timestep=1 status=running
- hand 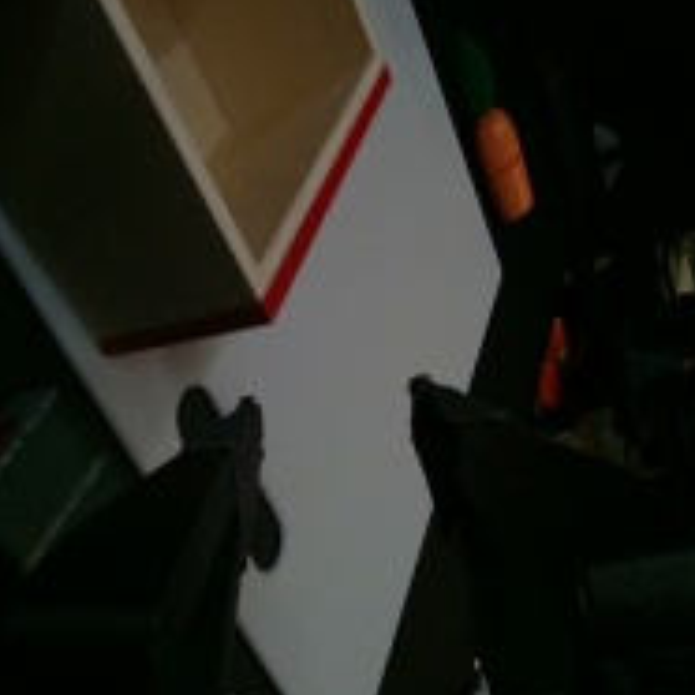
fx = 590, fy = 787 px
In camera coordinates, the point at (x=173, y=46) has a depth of twenty-four centimetres.
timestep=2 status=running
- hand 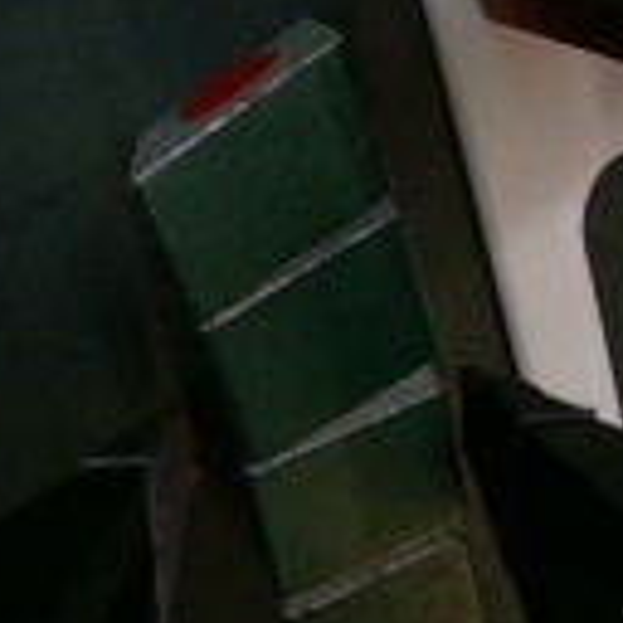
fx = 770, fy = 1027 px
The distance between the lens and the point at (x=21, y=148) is fifteen centimetres.
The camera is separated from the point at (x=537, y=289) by eighteen centimetres.
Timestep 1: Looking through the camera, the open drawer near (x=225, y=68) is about twenty-five centimetres away.
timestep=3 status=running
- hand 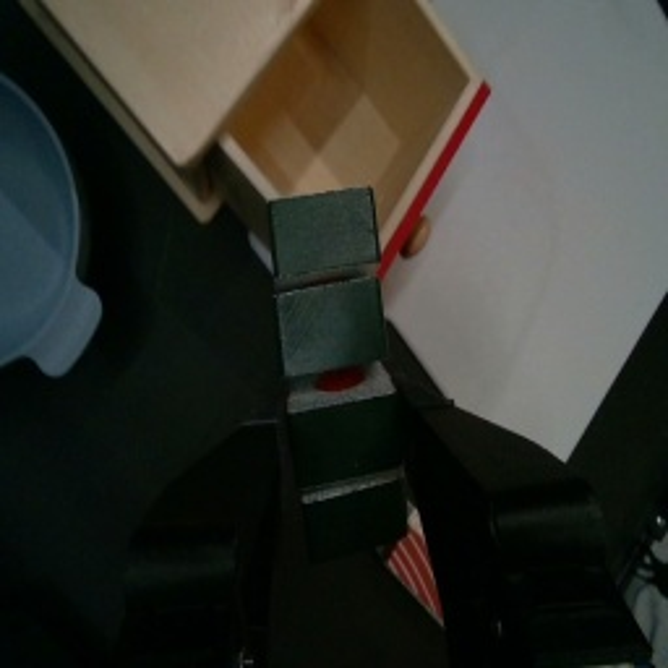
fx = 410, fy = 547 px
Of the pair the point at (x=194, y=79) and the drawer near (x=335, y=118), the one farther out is the drawer near (x=335, y=118).
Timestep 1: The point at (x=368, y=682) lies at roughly thirty-three centimetres from the camera.
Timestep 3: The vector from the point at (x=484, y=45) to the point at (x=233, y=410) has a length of twenty-eight centimetres.
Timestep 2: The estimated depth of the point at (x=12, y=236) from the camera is fifteen centimetres.
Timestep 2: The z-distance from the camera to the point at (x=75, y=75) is fifteen centimetres.
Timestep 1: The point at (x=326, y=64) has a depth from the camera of twenty-three centimetres.
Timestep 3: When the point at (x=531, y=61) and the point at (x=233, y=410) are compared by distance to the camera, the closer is the point at (x=233, y=410).
